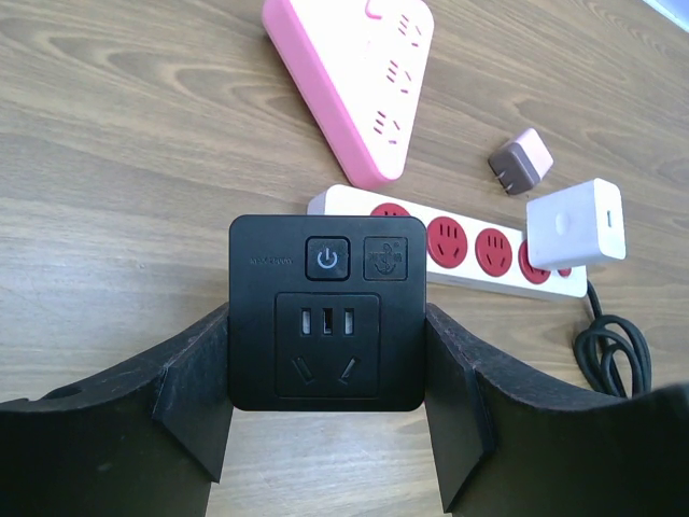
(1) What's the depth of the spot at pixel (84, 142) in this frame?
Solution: About 22.2 centimetres.
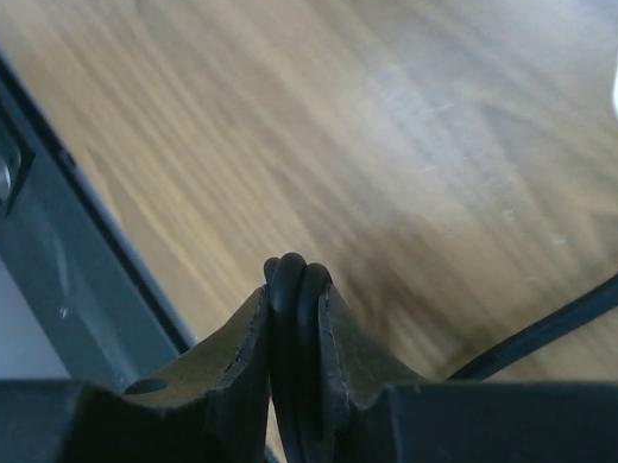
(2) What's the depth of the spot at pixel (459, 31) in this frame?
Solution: About 14.2 centimetres.
